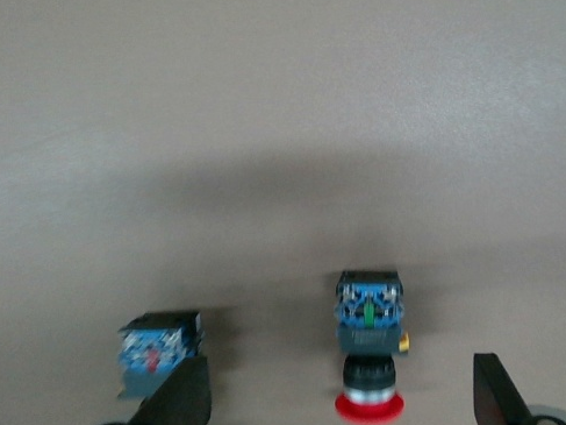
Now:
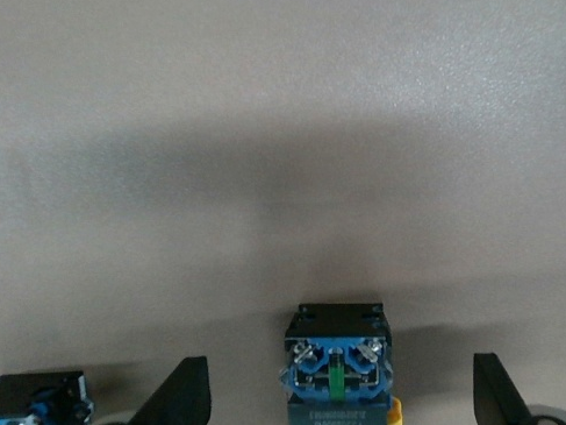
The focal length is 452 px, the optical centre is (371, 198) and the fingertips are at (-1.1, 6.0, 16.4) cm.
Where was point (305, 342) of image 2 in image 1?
[349, 288]
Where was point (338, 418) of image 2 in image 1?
[369, 337]
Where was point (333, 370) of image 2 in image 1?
[367, 307]
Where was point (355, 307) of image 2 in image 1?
[380, 273]
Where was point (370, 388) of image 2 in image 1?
[389, 318]
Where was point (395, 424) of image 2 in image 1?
[404, 344]
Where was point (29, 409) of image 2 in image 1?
[177, 326]
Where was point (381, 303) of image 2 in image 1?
[397, 271]
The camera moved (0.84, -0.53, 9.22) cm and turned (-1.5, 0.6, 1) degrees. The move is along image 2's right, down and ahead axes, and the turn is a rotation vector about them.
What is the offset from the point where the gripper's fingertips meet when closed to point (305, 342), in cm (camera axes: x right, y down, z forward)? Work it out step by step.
Match in image 1: (349, 288)
Lens distortion: small
With the camera's turn undone = (349, 288) rotated by (1.5, -0.6, -1) degrees = (346, 276)
Disparity in y = 276 − 342 = -66 px
Pixels from centre = 276 − 198 = 78 px
Depth = (focal length × move down − pixels from centre × move ahead) ÷ disparity = (452 × (-0.53) − 78 × 9.22) ÷ (-66) = (-239.56 − 719.16) ÷ (-66) = -958.72 ÷ (-66) = 14.5 cm
Right of the camera = (x − centre x) × depth ÷ focal length = (305 − 371) × 14.5 ÷ 452 = -2.1 cm
Down from the camera = (y − centre y) × depth ÷ focal length = (342 − 198) × 14.5 ÷ 452 = 4.6 cm
From the fingertips = (right, down, depth) − fingertips = (-2.1, 4.6, 14.5) − (-1.1, 6.0, 16.4) = (-1.0, -1.4, -1.9) cm
Is that point where the fingertips would close? maybe
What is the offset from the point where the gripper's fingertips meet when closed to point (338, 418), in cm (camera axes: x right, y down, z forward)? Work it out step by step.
Match in image 1: (369, 337)
Lens distortion: small
With the camera's turn undone = (369, 337) rotated by (1.5, -0.6, -1) degrees = (367, 324)
Disparity in y = 324 − 418 = -94 px
Pixels from centre = 324 − 198 = 126 px
Depth = (focal length × move down − pixels from centre × move ahead) ÷ disparity = (452 × (-0.53) − 126 × 9.22) ÷ (-94) = (-239.56 − 1161.72) ÷ (-94) = -1401.28 ÷ (-94) = 14.9 cm
Right of the camera = (x − centre x) × depth ÷ focal length = (338 − 371) × 14.9 ÷ 452 = -1.1 cm
Down from the camera = (y − centre y) × depth ÷ focal length = (418 − 198) × 14.9 ÷ 452 = 7.3 cm
From the fingertips = (right, down, depth) − fingertips = (-1.1, 7.3, 14.9) − (-1.1, 6.0, 16.4) = (0.0, 1.3, -1.5) cm
Is that point where the fingertips would close? maybe
